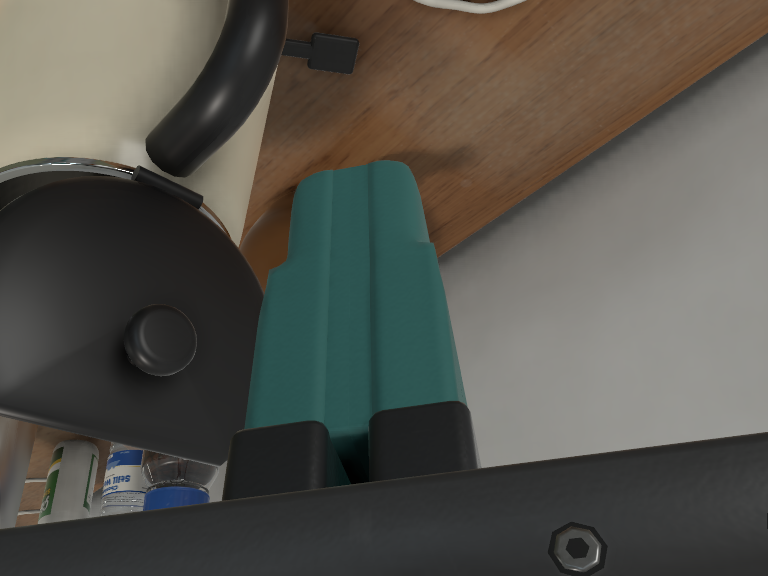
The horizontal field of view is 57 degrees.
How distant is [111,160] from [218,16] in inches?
4.41

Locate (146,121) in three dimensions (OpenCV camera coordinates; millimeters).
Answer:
(-99, -70, 297)

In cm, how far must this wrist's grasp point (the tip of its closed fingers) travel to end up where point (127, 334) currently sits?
12.7

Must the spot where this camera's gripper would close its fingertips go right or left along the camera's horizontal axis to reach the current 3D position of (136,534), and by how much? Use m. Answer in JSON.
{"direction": "left", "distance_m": 0.022}

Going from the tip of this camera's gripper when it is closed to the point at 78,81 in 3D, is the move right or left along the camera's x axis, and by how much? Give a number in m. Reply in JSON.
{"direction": "left", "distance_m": 0.125}

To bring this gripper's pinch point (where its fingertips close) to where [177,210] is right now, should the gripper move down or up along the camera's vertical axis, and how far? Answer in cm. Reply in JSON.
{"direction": "up", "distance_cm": 2.3}

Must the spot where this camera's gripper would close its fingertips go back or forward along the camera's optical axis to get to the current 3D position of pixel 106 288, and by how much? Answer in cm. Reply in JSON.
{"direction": "forward", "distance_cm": 11.3}

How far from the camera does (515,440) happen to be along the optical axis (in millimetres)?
542

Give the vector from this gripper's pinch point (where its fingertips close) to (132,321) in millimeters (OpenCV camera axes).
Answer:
(-79, 18, 98)

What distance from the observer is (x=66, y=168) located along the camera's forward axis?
27.8 cm

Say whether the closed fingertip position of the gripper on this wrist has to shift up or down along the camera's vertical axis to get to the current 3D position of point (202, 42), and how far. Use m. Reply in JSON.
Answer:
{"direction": "up", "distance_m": 0.109}

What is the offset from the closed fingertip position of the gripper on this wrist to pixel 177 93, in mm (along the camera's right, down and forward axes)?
(-89, -78, 182)

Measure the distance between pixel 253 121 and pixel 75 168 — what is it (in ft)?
0.355

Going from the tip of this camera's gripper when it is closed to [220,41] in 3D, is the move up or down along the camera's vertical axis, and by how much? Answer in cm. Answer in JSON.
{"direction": "up", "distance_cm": 8.4}

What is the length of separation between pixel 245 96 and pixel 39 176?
19.4 centimetres

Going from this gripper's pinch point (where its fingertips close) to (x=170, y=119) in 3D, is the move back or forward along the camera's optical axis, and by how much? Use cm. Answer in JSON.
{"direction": "forward", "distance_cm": 14.8}

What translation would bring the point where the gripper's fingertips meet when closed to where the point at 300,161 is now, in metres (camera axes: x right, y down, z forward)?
(-0.063, -0.091, 0.421)

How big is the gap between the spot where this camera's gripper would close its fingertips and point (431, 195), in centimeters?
47.0

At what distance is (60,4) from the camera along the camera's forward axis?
32.0 centimetres

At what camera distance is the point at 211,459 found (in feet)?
0.838
